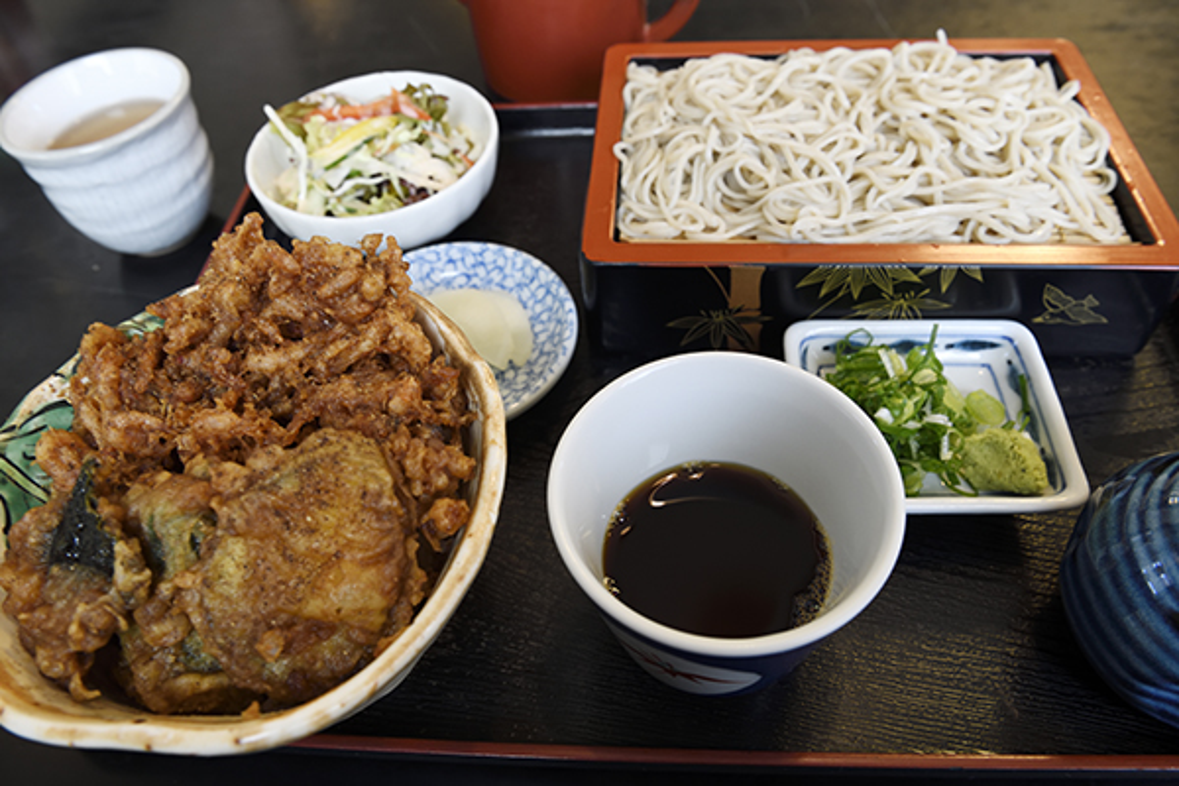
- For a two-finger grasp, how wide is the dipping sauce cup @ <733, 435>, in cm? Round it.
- about 8 centimeters
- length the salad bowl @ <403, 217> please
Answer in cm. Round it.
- about 9 centimeters
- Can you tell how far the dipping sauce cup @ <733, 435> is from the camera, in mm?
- about 206 millimeters
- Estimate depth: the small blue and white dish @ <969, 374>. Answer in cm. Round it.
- about 26 centimeters
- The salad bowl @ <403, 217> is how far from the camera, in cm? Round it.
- about 28 centimeters
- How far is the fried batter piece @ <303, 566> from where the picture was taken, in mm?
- about 163 millimeters
